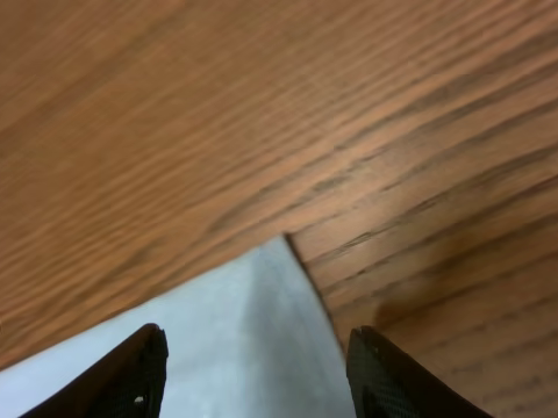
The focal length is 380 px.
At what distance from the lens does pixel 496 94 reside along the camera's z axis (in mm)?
121

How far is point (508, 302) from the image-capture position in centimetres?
11.9

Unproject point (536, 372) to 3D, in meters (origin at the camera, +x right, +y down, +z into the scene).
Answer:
(0.076, 0.049, 0.116)

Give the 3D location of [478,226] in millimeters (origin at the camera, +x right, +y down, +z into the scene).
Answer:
(62, 6, 122)

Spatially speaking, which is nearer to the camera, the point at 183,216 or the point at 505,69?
the point at 505,69

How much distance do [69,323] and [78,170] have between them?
0.073 metres

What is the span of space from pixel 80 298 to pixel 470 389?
0.527 feet

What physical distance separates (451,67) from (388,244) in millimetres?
61

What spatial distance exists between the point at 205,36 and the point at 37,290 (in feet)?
0.475

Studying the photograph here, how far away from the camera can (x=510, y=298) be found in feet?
0.390

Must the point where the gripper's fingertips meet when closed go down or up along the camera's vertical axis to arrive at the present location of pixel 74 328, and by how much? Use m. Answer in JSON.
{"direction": "down", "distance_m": 0.021}

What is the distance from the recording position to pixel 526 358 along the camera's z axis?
0.117 metres

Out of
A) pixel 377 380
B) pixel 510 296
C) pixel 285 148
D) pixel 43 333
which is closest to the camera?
pixel 377 380

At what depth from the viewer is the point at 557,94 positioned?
11.6 cm

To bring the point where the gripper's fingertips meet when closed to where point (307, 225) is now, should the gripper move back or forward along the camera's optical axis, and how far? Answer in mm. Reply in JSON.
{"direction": "forward", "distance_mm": 43}

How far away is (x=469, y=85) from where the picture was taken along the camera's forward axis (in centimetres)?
12.3

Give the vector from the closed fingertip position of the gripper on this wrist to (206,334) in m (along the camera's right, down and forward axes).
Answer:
(-0.023, 0.016, 0.055)

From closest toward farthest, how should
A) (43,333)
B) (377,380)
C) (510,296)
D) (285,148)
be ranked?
(377,380), (510,296), (285,148), (43,333)

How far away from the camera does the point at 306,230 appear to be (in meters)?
0.138

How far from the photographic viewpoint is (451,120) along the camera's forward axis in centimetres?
12.5

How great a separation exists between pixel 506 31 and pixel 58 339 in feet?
0.716

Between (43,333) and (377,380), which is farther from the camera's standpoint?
(43,333)

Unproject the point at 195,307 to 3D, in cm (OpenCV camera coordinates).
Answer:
(-3.4, 4.0, 15.1)

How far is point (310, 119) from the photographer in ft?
0.455

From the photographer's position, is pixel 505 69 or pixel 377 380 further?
pixel 505 69

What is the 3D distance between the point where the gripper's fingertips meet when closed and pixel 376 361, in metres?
0.032

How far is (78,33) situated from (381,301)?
180 mm
